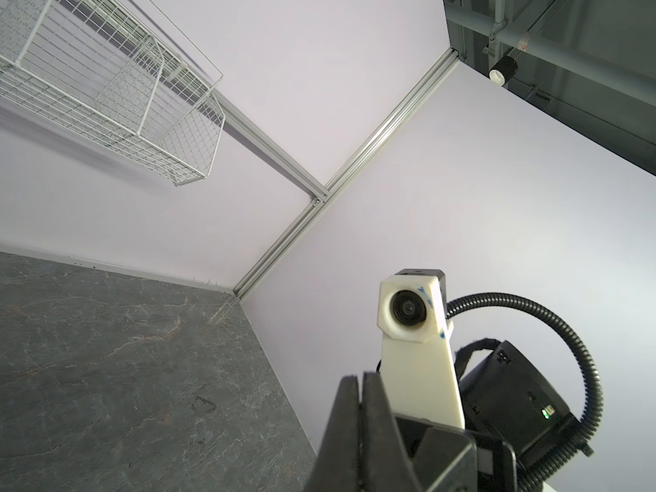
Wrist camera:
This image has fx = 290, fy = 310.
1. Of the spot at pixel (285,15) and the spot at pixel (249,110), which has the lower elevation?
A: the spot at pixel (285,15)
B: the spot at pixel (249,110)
B
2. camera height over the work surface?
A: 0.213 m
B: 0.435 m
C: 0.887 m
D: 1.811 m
B
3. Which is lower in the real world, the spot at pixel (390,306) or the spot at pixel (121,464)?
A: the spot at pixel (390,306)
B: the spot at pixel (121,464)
B
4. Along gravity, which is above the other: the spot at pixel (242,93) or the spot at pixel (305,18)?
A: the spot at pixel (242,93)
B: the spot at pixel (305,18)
B
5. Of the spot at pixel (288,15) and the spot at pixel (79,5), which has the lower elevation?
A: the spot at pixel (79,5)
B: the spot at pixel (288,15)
A
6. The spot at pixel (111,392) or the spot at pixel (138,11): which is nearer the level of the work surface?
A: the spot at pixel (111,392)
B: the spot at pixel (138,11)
A
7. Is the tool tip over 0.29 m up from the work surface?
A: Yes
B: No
A
